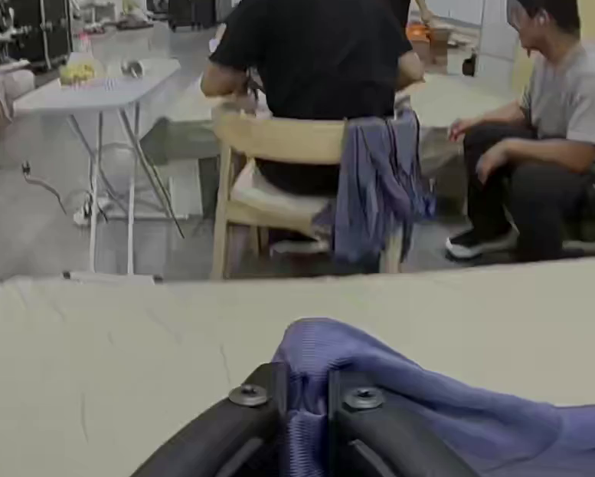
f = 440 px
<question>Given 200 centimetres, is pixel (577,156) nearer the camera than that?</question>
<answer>yes</answer>
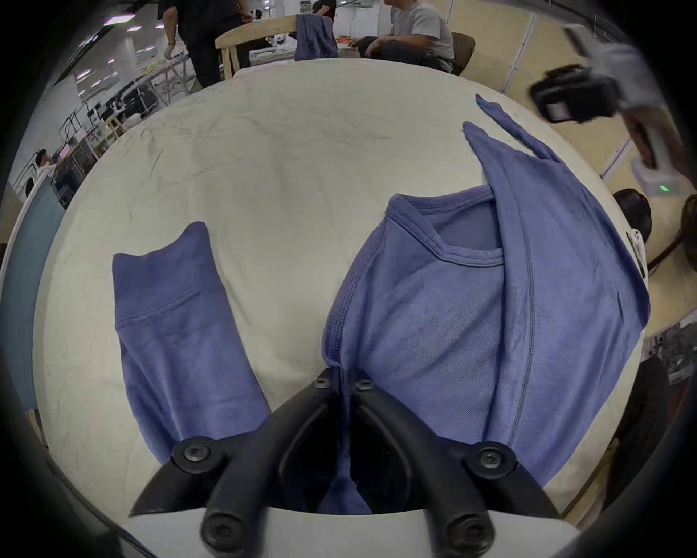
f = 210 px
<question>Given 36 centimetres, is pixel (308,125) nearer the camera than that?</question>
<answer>yes</answer>
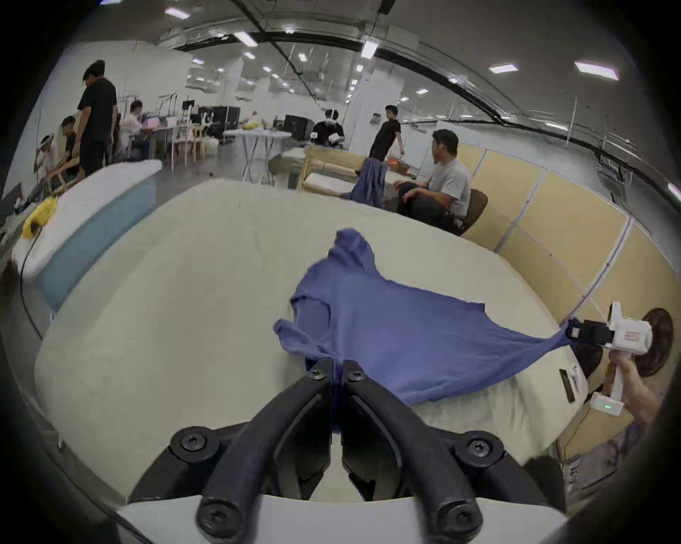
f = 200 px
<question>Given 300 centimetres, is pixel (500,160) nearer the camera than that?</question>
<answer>yes</answer>
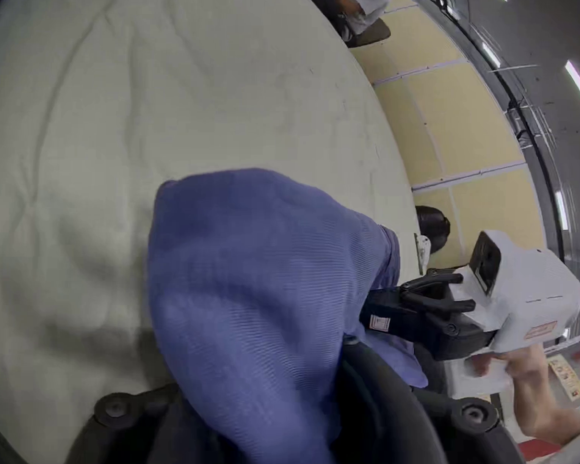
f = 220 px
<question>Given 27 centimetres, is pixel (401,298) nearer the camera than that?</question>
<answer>yes</answer>
